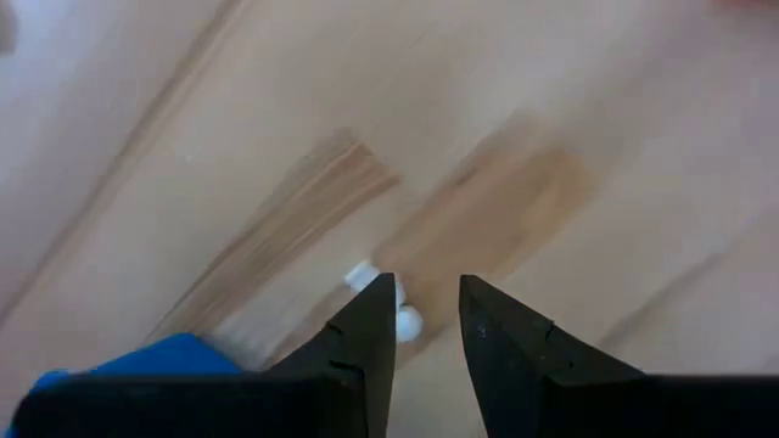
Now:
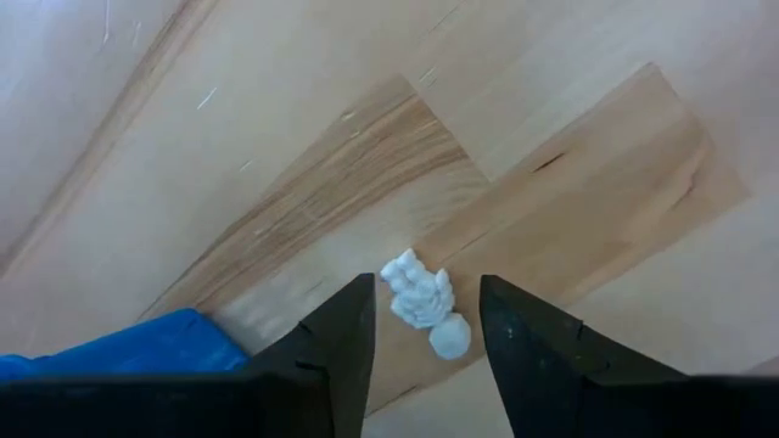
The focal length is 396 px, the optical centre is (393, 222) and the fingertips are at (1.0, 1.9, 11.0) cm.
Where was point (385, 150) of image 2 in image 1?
[339, 182]
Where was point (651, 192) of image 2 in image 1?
[535, 195]
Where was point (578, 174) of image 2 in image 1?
[485, 186]
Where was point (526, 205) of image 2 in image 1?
[450, 213]
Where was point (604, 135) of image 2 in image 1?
[498, 156]
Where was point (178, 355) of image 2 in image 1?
[184, 371]
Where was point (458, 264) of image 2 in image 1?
[405, 266]
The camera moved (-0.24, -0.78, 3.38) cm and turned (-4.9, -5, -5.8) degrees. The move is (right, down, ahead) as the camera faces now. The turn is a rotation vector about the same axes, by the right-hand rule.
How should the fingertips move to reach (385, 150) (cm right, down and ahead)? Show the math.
Same point in image 1: (339, 182)
Lens distortion: small
Without the rotation = (339, 182) rotated by (4.9, 5, 5.8) degrees = (379, 144)
Disparity in x = 379 - 385 = -6 px, too small to triangulate
Depth: about 11.5 cm
Right of the camera = (x - centre x) * depth / focal length = (385 - 393) * 11.5 / 396 = -0.2 cm
Down from the camera = (y - centre y) * depth / focal length = (150 - 222) * 11.5 / 396 = -2.1 cm
Offset = (right, down, depth) - fingertips = (-0.2, -2.1, 11.5) - (1.0, 1.9, 11.0) = (-1.2, -4.0, 0.5) cm
If I closed now, would that point be between the fingertips? no
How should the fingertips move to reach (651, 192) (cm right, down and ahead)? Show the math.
Same point in image 1: (535, 195)
Lens distortion: small
Without the rotation = (535, 195) rotated by (4.9, 5, 5.8) degrees = (581, 176)
Disparity in x = 581 - 651 = -70 px
Pixels from centre = 581 - 393 = 188 px
Depth = (focal length * move right - pixels from centre * move ahead) / disparity = (396 * (-0.24) - 188 * 3.38) / (-70) = (-95.04 - 635.44) / (-70) = -730.48 / (-70) = 10.4 cm
Right of the camera = (x - centre x) * depth / focal length = (651 - 393) * 10.4 / 396 = 6.8 cm
Down from the camera = (y - centre y) * depth / focal length = (192 - 222) * 10.4 / 396 = -0.8 cm
Offset = (right, down, depth) - fingertips = (6.8, -0.8, 10.4) - (1.0, 1.9, 11.0) = (5.8, -2.7, -0.6) cm
If I closed now, would that point be between the fingertips? no
